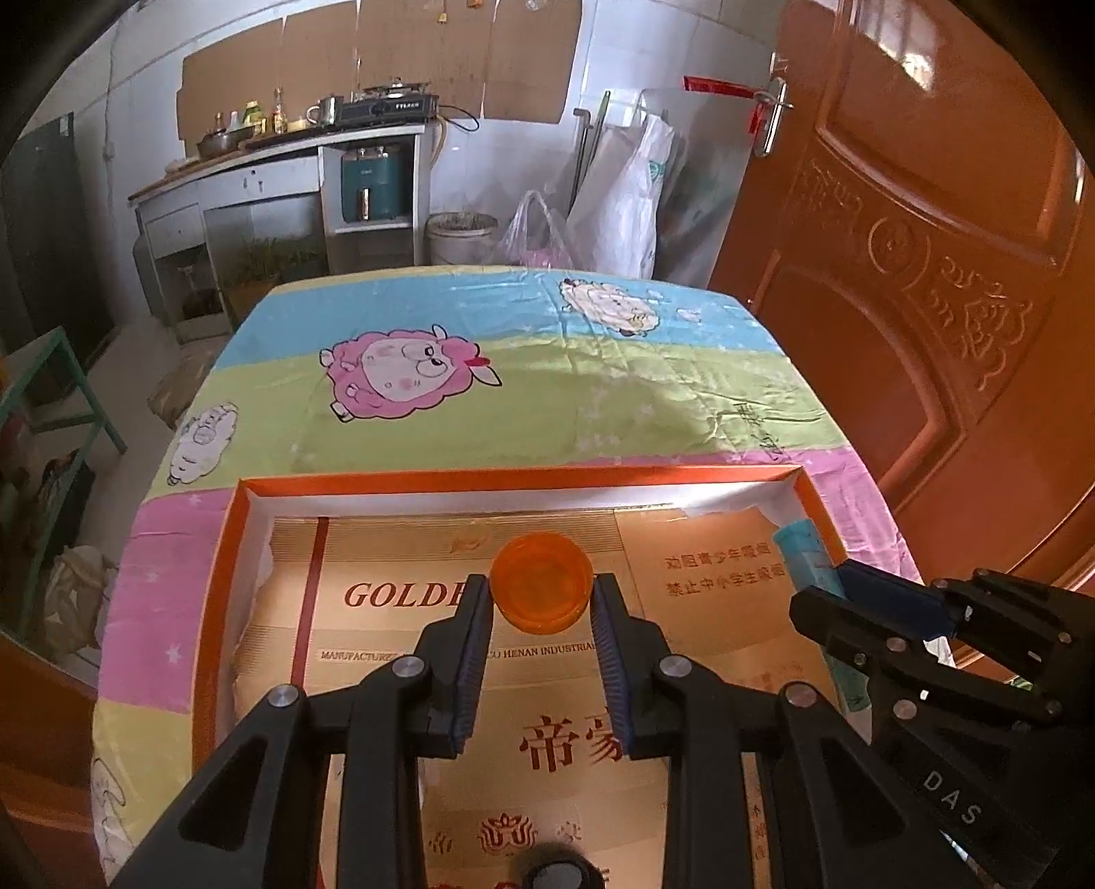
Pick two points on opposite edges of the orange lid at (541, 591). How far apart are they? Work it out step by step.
Real size ≈ 3.0 cm
Endpoints: (541, 533), (541, 634)
Size in the image = 634 − 533 = 101 px
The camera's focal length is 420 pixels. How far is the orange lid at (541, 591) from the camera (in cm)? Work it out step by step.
Distance from the camera = focal length × real size / size in the image = 420 × 3.0 / 101 = 12.5 cm
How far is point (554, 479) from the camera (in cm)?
19.1
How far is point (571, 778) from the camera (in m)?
0.129
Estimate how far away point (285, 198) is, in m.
1.124
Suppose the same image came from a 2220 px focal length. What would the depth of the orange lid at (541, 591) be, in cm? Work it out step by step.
Distance from the camera = focal length × real size / size in the image = 2220 × 3.0 / 101 = 65.9 cm
